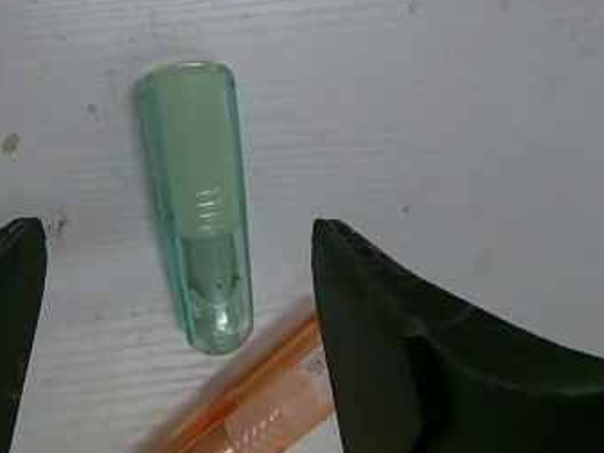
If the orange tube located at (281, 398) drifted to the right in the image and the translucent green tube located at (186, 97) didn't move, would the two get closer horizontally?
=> no
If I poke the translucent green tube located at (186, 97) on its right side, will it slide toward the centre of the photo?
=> no
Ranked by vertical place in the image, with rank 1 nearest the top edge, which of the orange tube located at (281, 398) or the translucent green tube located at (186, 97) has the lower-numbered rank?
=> the translucent green tube
